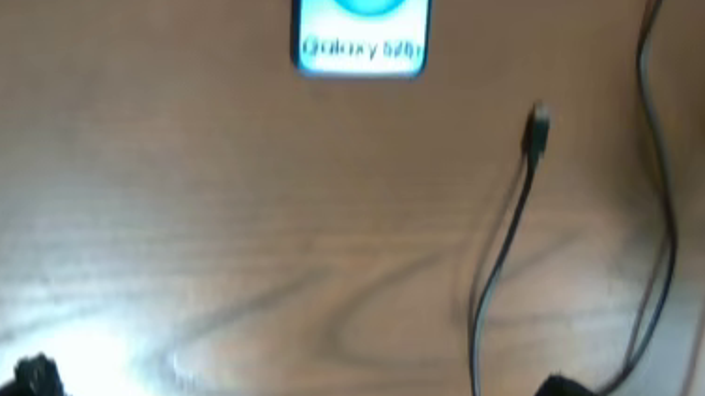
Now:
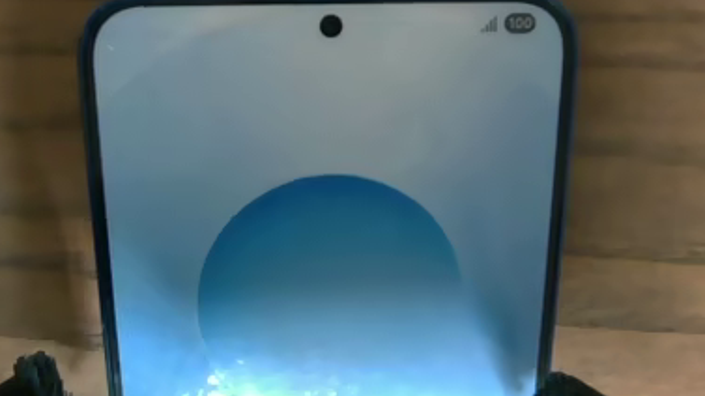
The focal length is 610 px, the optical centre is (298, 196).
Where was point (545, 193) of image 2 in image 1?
out of view
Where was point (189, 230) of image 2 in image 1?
out of view
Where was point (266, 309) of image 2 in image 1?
out of view
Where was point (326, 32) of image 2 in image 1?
out of view
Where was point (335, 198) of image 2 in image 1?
out of view
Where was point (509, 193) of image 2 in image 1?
out of view
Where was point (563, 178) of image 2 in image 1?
out of view
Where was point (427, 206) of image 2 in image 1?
out of view
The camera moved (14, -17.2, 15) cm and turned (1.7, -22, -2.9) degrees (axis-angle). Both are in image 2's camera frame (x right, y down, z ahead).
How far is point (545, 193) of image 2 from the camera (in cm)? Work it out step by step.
Same point in image 1: out of view, so can't triangulate
Depth by eye ≈ 9.7 cm
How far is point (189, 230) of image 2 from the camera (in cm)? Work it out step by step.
Same point in image 1: out of view, so can't triangulate
Depth by eye ≈ 9.6 cm
